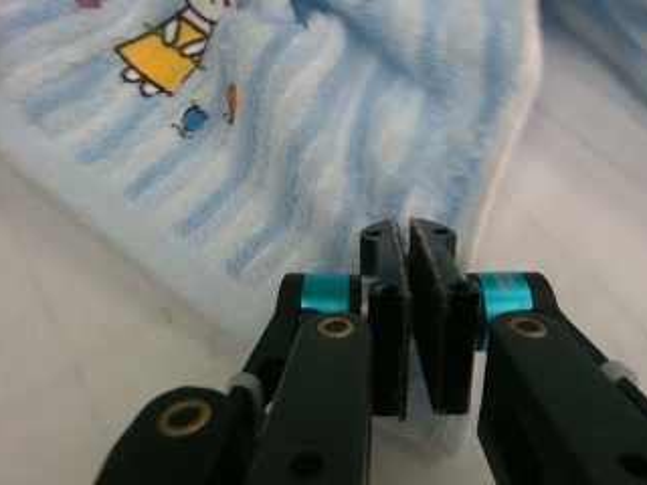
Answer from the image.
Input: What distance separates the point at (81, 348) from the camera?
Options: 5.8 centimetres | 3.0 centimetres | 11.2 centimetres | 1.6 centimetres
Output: 11.2 centimetres
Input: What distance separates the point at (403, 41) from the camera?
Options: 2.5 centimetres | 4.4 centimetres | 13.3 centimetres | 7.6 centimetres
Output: 13.3 centimetres
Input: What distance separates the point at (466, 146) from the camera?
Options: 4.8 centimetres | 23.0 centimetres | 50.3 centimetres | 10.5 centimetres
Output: 10.5 centimetres
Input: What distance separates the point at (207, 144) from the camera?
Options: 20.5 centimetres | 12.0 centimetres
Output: 12.0 centimetres
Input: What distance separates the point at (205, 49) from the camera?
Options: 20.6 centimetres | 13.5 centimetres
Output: 13.5 centimetres
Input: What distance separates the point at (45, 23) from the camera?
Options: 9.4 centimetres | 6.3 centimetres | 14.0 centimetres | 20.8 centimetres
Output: 14.0 centimetres
